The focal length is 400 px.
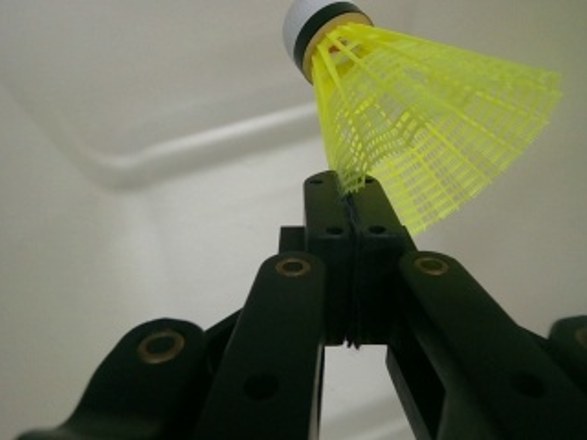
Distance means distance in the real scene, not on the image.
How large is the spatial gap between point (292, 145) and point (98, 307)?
0.137 metres

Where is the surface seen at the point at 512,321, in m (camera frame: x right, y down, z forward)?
(0.035, 0.016, 0.062)

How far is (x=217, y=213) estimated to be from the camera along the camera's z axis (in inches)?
8.79

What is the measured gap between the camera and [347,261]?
87 millimetres

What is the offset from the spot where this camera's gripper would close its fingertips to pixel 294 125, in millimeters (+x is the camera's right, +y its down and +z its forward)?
(-9, -51, 125)

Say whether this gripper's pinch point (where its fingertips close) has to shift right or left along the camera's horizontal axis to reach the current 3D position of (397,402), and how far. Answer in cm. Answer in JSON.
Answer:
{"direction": "right", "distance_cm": 4.7}

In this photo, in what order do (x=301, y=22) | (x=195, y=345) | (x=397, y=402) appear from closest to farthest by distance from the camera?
(x=195, y=345), (x=301, y=22), (x=397, y=402)

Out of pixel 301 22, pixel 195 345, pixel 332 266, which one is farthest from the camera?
pixel 301 22

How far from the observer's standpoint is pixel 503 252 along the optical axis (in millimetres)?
236

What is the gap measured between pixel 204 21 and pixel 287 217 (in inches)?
4.87

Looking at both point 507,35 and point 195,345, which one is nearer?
point 195,345

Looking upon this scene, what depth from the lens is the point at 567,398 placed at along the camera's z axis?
4.8 centimetres

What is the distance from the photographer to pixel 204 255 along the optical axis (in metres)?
0.220

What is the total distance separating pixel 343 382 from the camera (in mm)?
214

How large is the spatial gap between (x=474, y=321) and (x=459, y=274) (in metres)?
0.016

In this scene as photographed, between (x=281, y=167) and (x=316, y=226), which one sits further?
(x=281, y=167)

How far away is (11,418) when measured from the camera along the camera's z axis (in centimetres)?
21.0

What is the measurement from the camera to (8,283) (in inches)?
8.54

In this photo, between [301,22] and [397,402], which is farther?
[397,402]

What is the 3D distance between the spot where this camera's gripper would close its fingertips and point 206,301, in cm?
13.2

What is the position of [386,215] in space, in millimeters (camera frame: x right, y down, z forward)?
(22, -1, 94)

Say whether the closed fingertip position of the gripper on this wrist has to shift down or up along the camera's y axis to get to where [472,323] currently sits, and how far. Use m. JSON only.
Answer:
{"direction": "down", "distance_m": 0.021}

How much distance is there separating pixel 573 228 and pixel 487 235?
0.189 feet

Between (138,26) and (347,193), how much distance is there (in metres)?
0.190

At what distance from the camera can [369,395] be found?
8.45 inches

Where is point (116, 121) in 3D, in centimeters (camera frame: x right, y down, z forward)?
(-9.8, -5.5, 22.5)

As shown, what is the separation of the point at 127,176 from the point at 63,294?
0.071 meters
